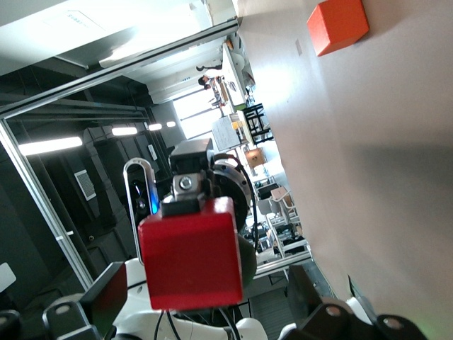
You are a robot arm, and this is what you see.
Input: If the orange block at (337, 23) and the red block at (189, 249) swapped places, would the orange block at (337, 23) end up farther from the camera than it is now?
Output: no
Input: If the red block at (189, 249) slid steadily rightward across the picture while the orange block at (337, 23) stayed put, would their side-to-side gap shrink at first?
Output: yes
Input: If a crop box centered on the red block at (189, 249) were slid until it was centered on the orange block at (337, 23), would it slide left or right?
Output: right
